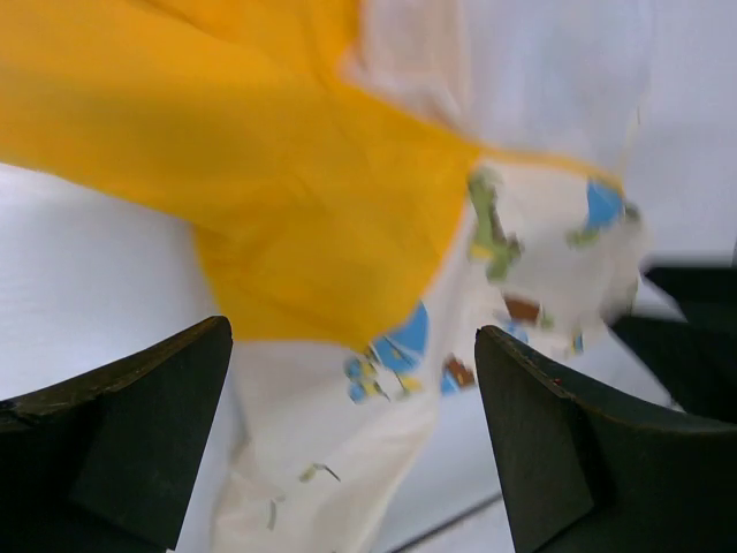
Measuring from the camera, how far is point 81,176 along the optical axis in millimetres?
197

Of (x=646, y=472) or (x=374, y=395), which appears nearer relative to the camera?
(x=646, y=472)

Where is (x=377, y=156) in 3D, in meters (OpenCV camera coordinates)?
(0.005, -0.072, 0.262)

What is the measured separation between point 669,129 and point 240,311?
0.43 metres

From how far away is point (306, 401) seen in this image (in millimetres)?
288

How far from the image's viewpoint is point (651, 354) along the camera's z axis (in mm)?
203

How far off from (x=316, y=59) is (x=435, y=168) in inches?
3.97

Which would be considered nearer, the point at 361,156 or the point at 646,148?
the point at 361,156

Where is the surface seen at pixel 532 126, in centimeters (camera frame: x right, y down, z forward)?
(12.2, -11.5, 33.5)

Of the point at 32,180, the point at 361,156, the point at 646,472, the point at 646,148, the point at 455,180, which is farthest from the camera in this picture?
the point at 646,148

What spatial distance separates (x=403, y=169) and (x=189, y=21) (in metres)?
0.14

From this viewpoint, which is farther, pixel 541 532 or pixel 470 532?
pixel 470 532

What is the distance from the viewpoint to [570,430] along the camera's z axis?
7.8 cm

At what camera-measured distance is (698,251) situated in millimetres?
514

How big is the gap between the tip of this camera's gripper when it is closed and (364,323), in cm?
13.6

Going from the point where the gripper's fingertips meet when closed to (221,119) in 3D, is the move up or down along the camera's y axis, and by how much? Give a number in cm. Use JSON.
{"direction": "up", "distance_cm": 9.2}

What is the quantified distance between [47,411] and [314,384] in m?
0.22

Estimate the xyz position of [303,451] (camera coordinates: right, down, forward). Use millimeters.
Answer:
(-43, 111, 295)

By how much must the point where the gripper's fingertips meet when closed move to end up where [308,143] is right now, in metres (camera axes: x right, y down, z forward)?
(-0.025, -0.088, 0.085)

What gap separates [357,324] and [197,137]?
5.49 inches

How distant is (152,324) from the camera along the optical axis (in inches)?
9.00

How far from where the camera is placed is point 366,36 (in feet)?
0.79

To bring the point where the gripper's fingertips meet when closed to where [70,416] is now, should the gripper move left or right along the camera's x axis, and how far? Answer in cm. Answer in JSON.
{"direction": "left", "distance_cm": 4.2}

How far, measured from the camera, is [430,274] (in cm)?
30.1

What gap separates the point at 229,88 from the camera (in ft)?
0.68

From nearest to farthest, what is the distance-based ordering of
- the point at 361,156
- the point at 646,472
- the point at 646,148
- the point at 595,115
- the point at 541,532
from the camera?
1. the point at 646,472
2. the point at 541,532
3. the point at 361,156
4. the point at 595,115
5. the point at 646,148

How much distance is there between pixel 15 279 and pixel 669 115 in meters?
0.52
